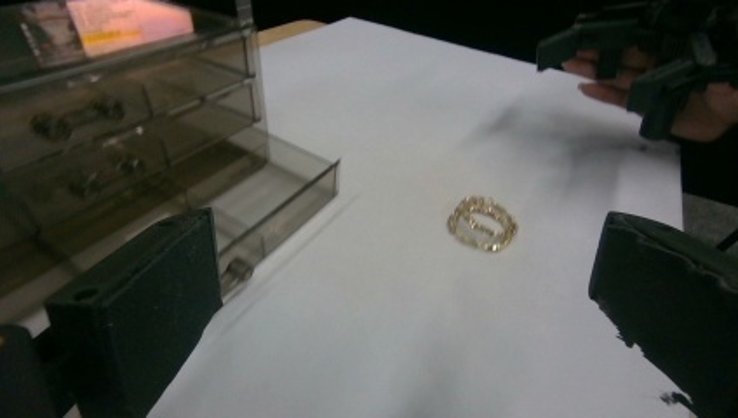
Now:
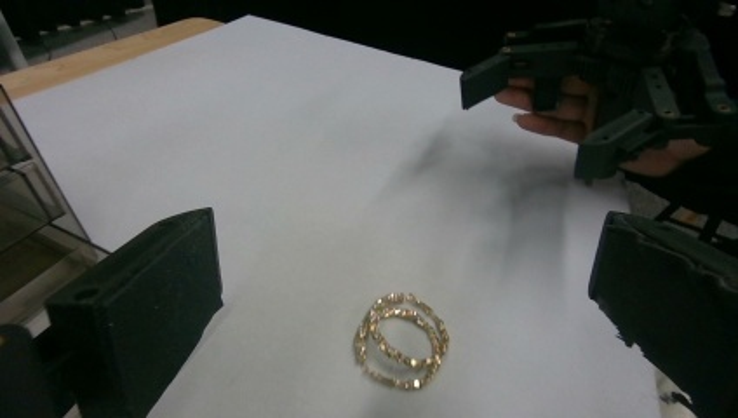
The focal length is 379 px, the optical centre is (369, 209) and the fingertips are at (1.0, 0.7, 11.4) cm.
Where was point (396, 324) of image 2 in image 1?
[479, 214]
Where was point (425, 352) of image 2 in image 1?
[501, 230]
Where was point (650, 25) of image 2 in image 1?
[699, 2]
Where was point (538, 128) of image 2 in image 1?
[600, 95]
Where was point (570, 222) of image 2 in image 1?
[624, 174]
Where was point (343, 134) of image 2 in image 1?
[432, 102]
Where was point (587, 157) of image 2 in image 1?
[636, 93]
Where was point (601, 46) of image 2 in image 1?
[657, 18]
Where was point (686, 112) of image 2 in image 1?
[722, 61]
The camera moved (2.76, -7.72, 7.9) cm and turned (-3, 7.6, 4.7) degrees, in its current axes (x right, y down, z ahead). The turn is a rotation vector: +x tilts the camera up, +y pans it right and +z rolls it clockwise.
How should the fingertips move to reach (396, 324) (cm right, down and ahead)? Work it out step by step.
Same point in image 1: (479, 214)
Lens distortion: small
Without the rotation = (479, 214) rotated by (3, -7.6, -4.7) degrees = (426, 188)
Shift in y = 188 - 324 = -136 px
Pixels from centre = 188 - 209 = -21 px
Depth = (focal length * move down - pixels from centre * move ahead) / shift = (379 * (-7.72) - (-21) * 7.9) / (-136) = (-2925.88 - (-165.9)) / (-136) = -2759.98 / (-136) = 20.3 cm
Right of the camera = (x - centre x) * depth / focal length = (396 - 369) * 20.3 / 379 = 1.4 cm
Down from the camera = (y - centre y) * depth / focal length = (324 - 209) * 20.3 / 379 = 6.2 cm
From the fingertips = (right, down, depth) - fingertips = (1.4, 6.2, 20.3) - (1.0, 0.7, 11.4) = (0.4, 5.5, 8.9) cm
Is that point where the fingertips would close? no
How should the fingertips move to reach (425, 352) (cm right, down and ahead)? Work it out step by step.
Same point in image 1: (501, 230)
Lens distortion: small
Without the rotation = (501, 230) rotated by (3, -7.6, -4.7) degrees = (447, 201)
Shift in y = 201 - 352 = -151 px
Pixels from centre = 201 - 209 = -8 px
Depth = (focal length * move down - pixels from centre * move ahead) / shift = (379 * (-7.72) - (-8) * 7.9) / (-151) = (-2925.88 - (-63.2)) / (-151) = -2862.68 / (-151) = 19.0 cm
Right of the camera = (x - centre x) * depth / focal length = (425 - 369) * 19.0 / 379 = 2.8 cm
Down from the camera = (y - centre y) * depth / focal length = (352 - 209) * 19.0 / 379 = 7.2 cm
From the fingertips = (right, down, depth) - fingertips = (2.8, 7.2, 19.0) - (1.0, 0.7, 11.4) = (1.8, 6.5, 7.6) cm
Is that point where the fingertips would close? no
